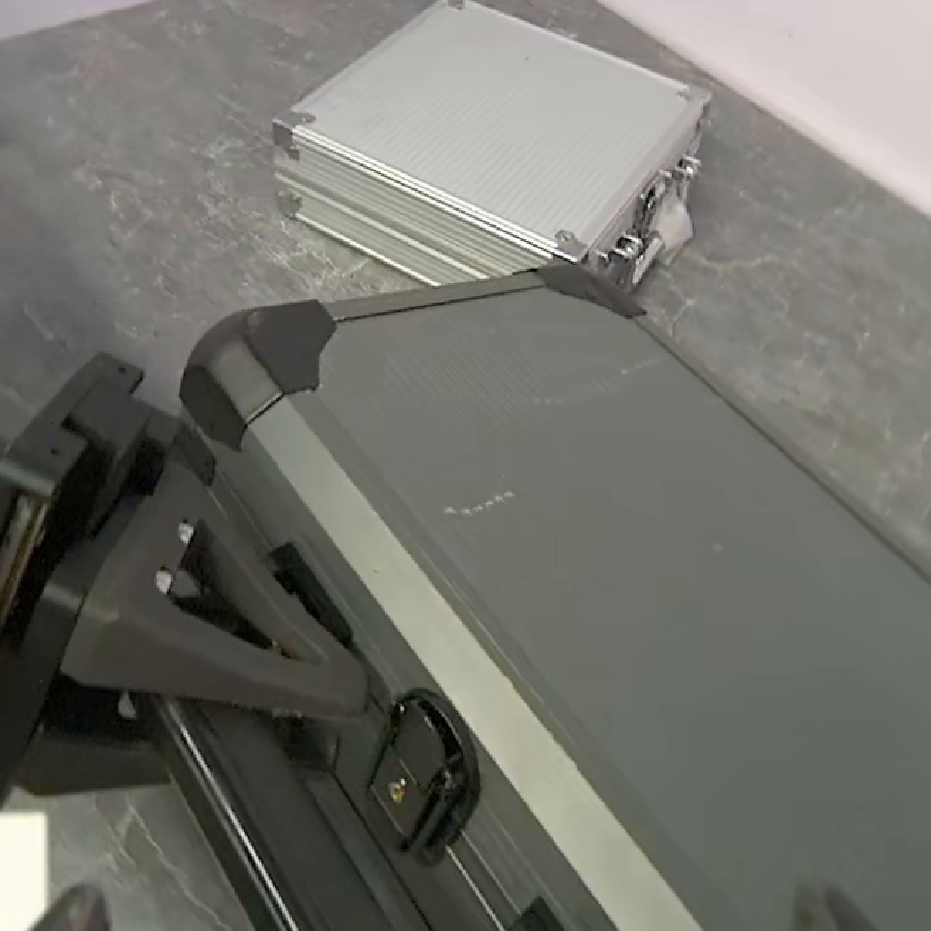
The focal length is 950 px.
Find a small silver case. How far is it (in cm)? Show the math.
Position in the image: (492, 150)
Edge pixels: (313, 90), (687, 232)
Size in the image = √((687 − 313)² + (232 − 90)²) = 400 px
Actual size ≈ 24.7 cm
Depth = focal length × actual size ÷ size in the image = 950 × 24.7 ÷ 400 = 58.7 cm
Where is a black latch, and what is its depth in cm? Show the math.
Position in the image: (425, 770)
Edge pixels: (404, 850), (449, 709)
Size in the image = √((449 − 404)² + (850 − 709)²) = 148 px
Actual size ≈ 3.7 cm
Depth = focal length × actual size ÷ size in the image = 950 × 3.7 ÷ 148 = 23.8 cm
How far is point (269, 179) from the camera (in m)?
0.62
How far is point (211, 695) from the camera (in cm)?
22.4
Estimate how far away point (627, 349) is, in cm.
40.2
